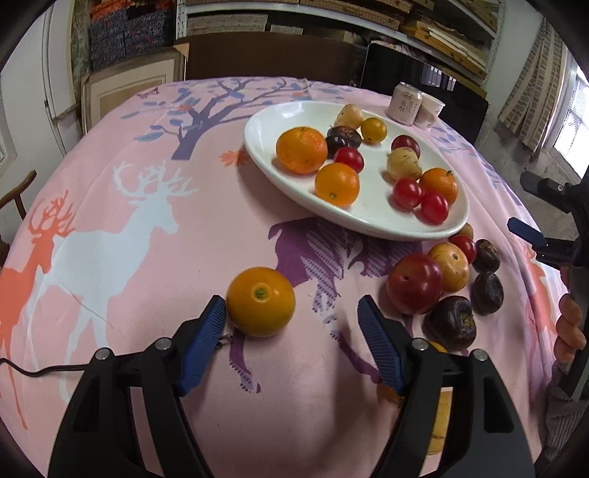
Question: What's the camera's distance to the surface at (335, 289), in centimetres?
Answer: ~15.0 centimetres

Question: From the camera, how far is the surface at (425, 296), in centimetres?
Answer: ~12.1 centimetres

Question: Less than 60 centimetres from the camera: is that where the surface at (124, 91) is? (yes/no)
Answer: no

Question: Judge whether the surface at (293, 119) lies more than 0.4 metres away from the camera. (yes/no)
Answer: no

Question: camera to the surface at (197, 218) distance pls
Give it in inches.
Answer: ~6.7 inches

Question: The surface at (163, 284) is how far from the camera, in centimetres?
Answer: ~13.1 centimetres

